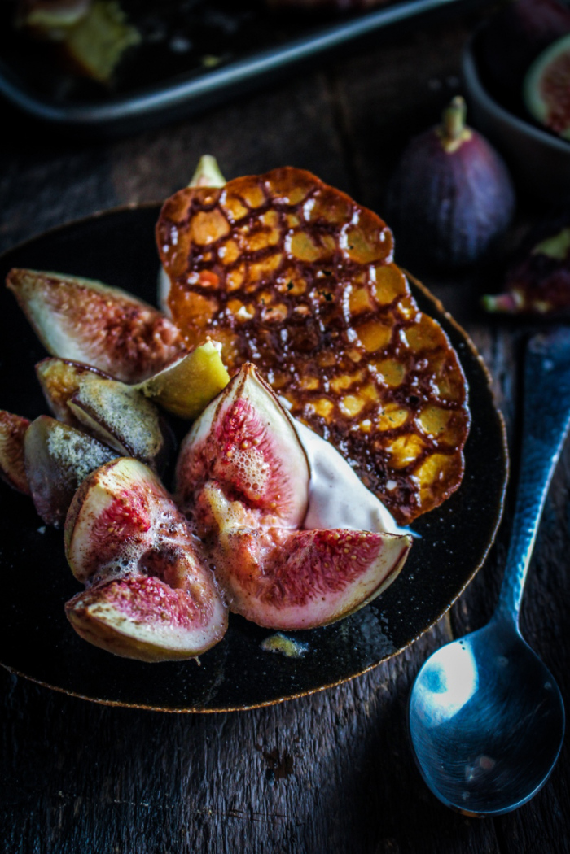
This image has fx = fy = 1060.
Along the camera's viewing axis, the whole purple fig at column 449, row 194 is 14 inches out.
